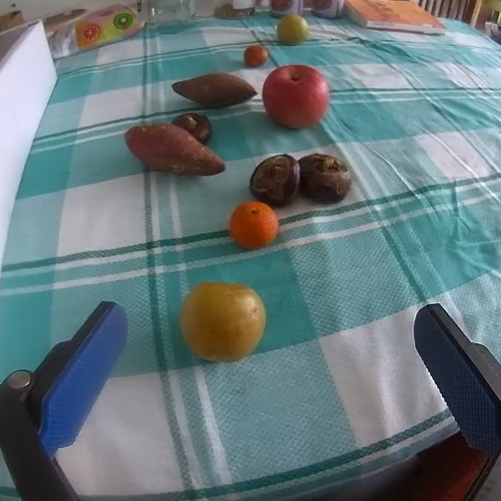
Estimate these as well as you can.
Q: In top-left-origin pixel coordinates, is the y of the orange-covered book at (378, 13) minus the y of the large sweet potato at (161, 146) positive or negative?
A: positive
B: negative
A: B: negative
Q: If this photo were flipped top-to-bottom, would the orange-covered book at (378, 13) appear to the left or right of the red apple at (296, 92)?
A: left
B: right
A: B: right
Q: Sorting the orange-covered book at (378, 13) and the red apple at (296, 92) by pixel row counted from the top, largest first, which ends up first in the list: the orange-covered book at (378, 13) or the red apple at (296, 92)?
A: the red apple
B: the orange-covered book
A: A: the red apple
Q: If the two vertical halves of the frame changed places, would the large sweet potato at (161, 146) be found to the right of the centre line?
A: no
B: yes
A: B: yes
Q: Poking the orange-covered book at (378, 13) so it drifts away from the red apple at (296, 92): right or left side, as the camera sees it?
A: left
B: right
A: A: left
Q: Pulled directly away from the camera, would the orange-covered book at (378, 13) lead the way ahead of the red apple at (296, 92)?
A: no
B: yes
A: B: yes
